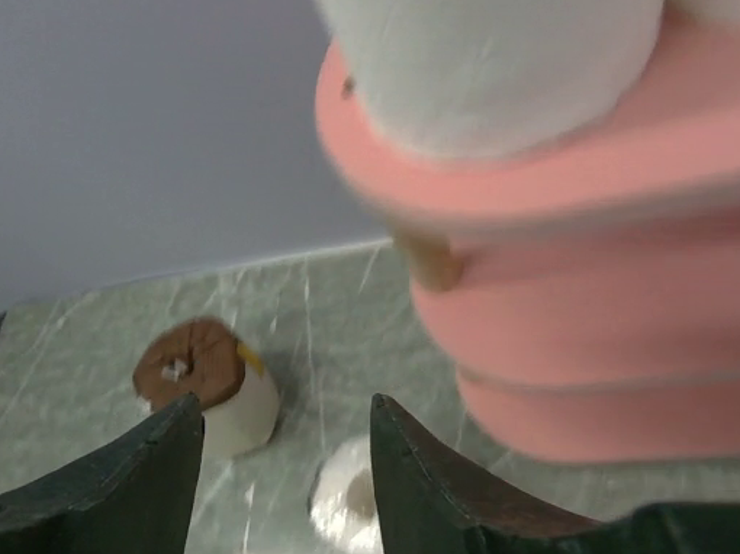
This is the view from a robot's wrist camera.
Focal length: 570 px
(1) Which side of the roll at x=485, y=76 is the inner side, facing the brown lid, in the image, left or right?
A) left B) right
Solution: A) left
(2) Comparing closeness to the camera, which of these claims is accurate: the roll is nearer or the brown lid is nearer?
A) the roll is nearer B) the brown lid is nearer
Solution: A) the roll is nearer
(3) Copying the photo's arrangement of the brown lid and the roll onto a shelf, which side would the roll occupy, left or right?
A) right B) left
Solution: A) right
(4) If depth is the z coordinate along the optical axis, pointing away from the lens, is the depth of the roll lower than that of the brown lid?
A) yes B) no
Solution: A) yes
